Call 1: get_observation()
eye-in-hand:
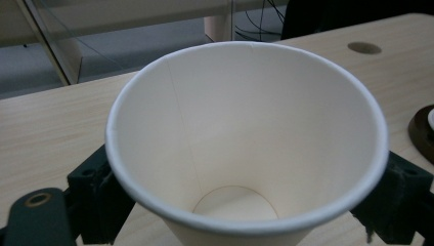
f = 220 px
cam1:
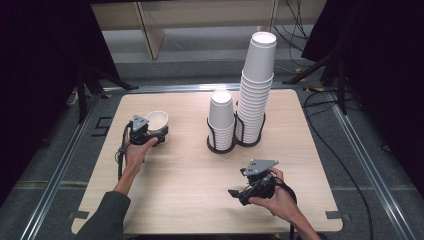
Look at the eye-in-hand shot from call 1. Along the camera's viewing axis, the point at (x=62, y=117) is two hundred forty millimetres out.
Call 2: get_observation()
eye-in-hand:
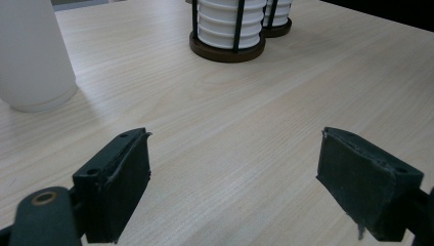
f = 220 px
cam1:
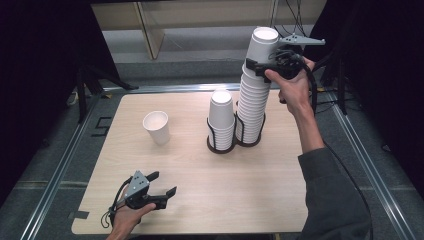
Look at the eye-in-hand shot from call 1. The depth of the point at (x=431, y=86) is two hundred sixty-six millimetres.
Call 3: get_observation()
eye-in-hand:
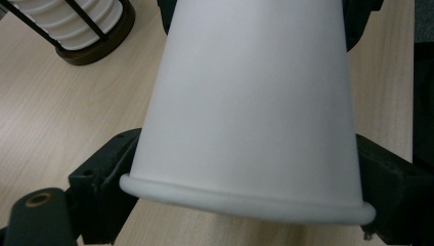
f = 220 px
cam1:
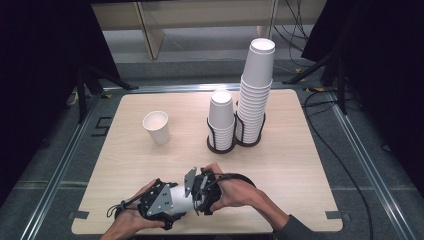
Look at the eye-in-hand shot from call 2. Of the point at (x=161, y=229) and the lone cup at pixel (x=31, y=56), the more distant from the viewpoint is the lone cup at pixel (x=31, y=56).
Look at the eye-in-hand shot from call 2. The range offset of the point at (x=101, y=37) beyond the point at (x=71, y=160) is one hundred sixty-four millimetres.
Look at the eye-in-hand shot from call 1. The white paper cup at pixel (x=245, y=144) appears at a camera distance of one hundred thirty-one millimetres.
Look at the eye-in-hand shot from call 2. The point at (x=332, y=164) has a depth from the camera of eighty-six millimetres.
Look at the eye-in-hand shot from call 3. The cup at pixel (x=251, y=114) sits fifty-seven millimetres from the camera.
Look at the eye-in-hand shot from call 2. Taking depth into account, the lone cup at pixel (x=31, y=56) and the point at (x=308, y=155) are two hundred thirty millimetres apart.
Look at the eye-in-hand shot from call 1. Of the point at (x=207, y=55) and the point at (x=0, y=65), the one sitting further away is the point at (x=0, y=65).
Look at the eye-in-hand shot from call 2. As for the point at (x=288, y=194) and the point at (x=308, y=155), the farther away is the point at (x=308, y=155).
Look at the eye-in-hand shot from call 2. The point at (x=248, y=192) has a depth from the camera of one hundred fifty-one millimetres.
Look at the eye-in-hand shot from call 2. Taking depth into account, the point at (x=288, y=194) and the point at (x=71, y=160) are one hundred sixty-one millimetres apart.
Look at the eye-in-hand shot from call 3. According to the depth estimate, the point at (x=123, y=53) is two hundred forty-four millimetres from the camera.
